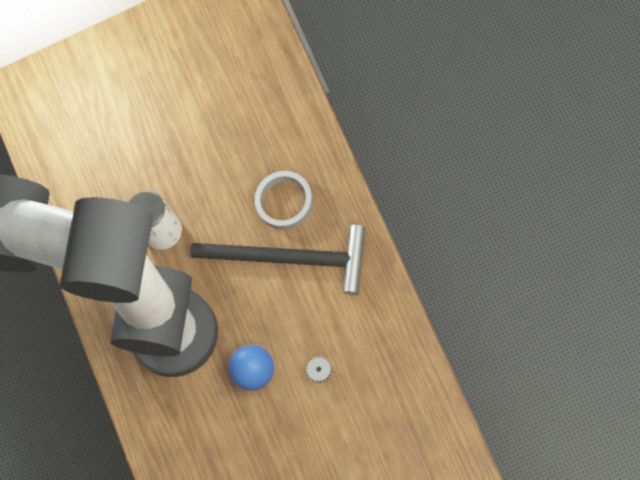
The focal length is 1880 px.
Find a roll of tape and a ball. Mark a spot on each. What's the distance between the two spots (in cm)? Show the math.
Roll of tape: at (270, 183), depth ≈ 307.9 cm
Ball: at (251, 367), depth ≈ 293.4 cm
Offset across the image ≈ 29.3 cm
Depth offset = 307.9 - 293.4 = 14.5 cm
Distance = √(offset across the image² + depth offset²) = √(29.3² + 14.5²) = 32.7 cm
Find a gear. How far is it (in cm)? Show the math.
Position in the image: (322, 373)
Edge pixels: (308, 363), (329, 377)
Size in the image = √((329 - 308)² + (377 - 363)²) = 25 px
Real size ≈ 4.0 cm
Depth = focal length · real size / size in the image = 1880 · 4.0 / 25 = 300.8 cm
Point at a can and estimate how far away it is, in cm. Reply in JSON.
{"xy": [162, 221], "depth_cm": 298.7}
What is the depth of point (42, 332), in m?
3.831
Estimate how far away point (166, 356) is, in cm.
300.1
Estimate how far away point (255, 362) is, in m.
2.936
